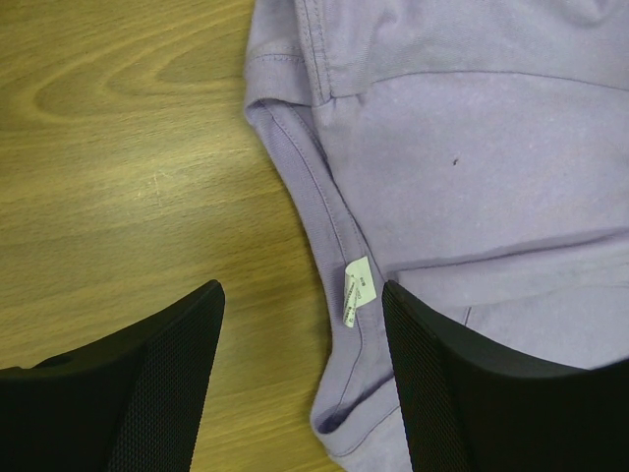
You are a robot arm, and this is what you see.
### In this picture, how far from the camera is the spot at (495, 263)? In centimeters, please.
21.7

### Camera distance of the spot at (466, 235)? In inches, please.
8.3

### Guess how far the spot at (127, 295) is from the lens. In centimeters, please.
19.7

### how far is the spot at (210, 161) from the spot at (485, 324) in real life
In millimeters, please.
177

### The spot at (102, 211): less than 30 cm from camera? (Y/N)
Y

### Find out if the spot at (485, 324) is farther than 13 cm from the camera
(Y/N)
Y

